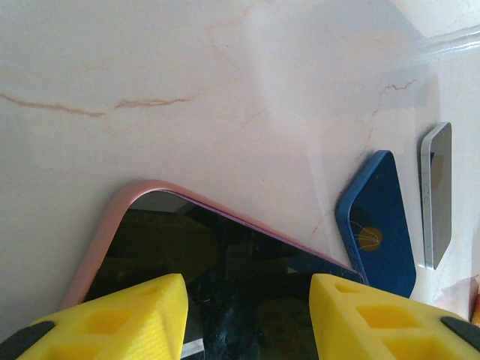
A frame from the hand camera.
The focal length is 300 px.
On which side should I place a label so it stays clear of the phone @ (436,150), left or right? Answer: Left
Splitting the photo down the middle, which half would be wrong to throw away if the part of the blue case @ (370,211) is needed, left or right? Answer: Right
